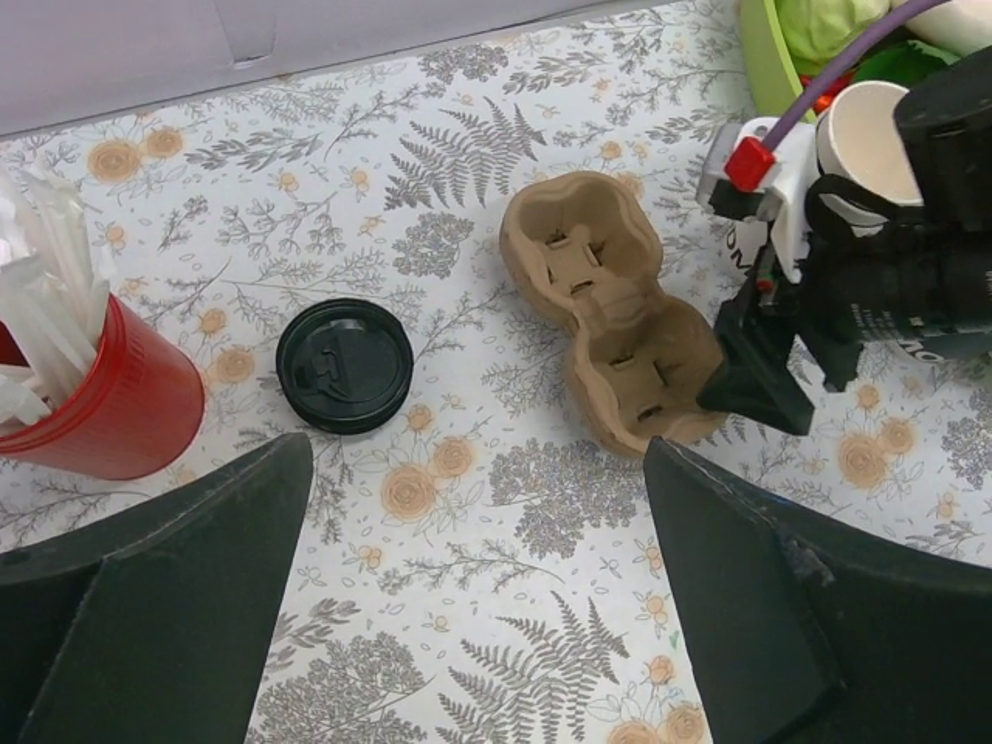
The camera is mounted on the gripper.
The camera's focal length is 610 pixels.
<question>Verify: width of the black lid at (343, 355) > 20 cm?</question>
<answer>no</answer>
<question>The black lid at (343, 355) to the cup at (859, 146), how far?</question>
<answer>36.2 cm</answer>
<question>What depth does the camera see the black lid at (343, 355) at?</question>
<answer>43.0 cm</answer>
